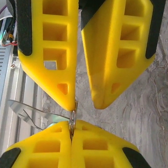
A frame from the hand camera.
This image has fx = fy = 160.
* **the flat pale key seen at [29, 113] side relative to gripper (left/right):** left
* **the flat pale key seen at [29, 113] along-axis offset from fingertips (centimeters):** 20.3
